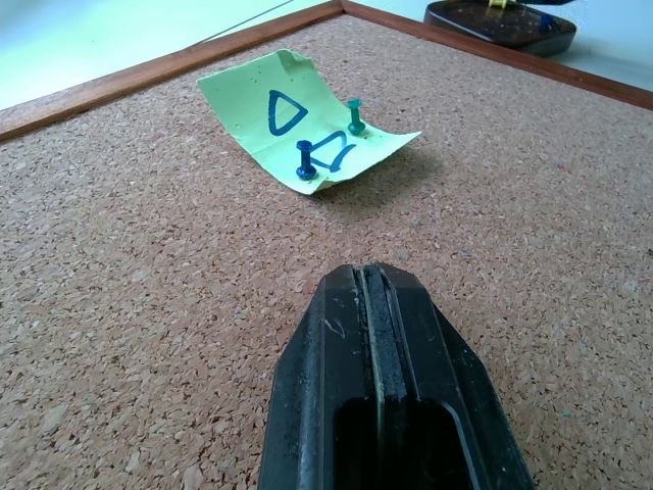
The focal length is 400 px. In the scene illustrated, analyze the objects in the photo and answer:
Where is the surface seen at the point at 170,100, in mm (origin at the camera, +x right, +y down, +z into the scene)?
(-69, -67, 178)

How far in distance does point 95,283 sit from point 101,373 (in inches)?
1.11

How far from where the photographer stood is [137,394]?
0.089 m

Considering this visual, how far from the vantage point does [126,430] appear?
84 millimetres

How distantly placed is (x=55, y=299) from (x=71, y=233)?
0.025m

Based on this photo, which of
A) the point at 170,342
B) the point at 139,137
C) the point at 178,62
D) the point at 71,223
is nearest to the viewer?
the point at 170,342

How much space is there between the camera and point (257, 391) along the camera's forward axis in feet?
0.300

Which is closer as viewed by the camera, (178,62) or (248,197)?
(248,197)

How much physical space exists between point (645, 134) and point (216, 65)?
21.0cm

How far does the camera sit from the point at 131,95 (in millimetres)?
180

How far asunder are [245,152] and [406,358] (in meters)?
0.114

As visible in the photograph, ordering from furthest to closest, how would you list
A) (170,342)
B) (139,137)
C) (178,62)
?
1. (178,62)
2. (139,137)
3. (170,342)

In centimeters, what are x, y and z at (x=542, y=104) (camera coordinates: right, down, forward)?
(10.8, -7.2, 19.6)

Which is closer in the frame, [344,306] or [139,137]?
[344,306]

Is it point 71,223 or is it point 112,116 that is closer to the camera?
point 71,223

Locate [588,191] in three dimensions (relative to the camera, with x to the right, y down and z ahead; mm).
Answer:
(100, -22, 150)

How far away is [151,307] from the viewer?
105mm

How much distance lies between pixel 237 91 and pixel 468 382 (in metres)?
0.137

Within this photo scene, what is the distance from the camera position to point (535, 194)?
14.7 cm

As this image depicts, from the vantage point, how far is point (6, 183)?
0.441ft

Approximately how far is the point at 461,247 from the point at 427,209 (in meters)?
0.019

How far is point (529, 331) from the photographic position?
10.6cm

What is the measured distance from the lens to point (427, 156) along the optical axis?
0.159m
